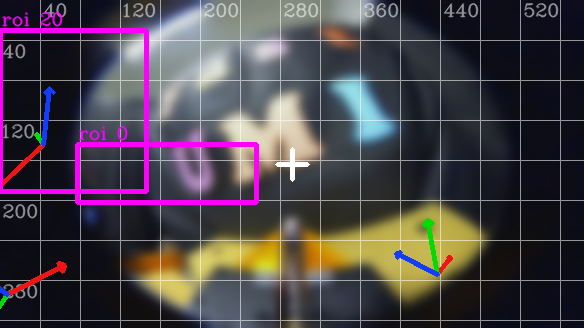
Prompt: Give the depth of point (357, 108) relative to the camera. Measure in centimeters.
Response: approx. 44.7 cm

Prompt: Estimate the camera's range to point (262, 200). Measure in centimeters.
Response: approx. 55.7 cm

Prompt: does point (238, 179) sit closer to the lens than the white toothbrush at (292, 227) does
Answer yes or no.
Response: no

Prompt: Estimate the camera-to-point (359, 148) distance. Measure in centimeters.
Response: approx. 45.8 cm

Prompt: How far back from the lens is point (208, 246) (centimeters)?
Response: approx. 57.8 cm

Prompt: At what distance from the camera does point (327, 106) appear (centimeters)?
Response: approx. 48.2 cm

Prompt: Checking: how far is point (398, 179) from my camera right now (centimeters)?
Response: approx. 42.2 cm

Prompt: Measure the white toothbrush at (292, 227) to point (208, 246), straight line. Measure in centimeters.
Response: approx. 75.0 cm

